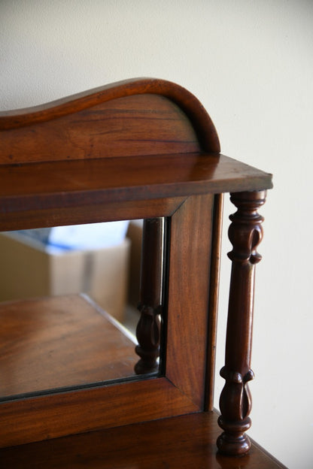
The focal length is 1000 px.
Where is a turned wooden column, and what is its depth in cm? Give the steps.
Position in the image: (239, 322)
Opposite edges: (232, 452), (248, 193)
Span in the image = sqrt((248 - 232)**2 + (452 - 193)**2) = 259 px
True span ~ 32.0 cm
Distance from the camera = focal length * true span / span in the image = 1000 * 32.0 / 259 = 123.6 cm
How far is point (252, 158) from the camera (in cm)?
147.7
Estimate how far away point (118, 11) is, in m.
1.304
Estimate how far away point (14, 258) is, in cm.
122.3
